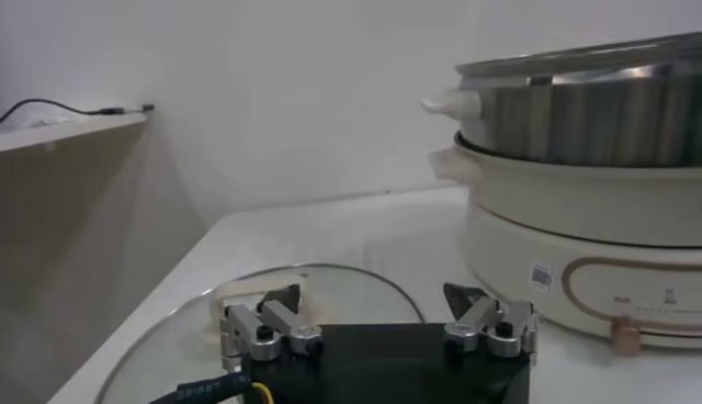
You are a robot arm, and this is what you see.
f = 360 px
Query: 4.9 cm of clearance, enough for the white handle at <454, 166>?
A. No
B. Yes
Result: B
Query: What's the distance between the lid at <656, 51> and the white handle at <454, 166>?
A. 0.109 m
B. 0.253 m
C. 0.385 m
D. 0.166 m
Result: D
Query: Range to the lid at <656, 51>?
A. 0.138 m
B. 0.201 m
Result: B
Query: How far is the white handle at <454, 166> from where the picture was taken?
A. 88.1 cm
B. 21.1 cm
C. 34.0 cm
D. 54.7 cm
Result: C
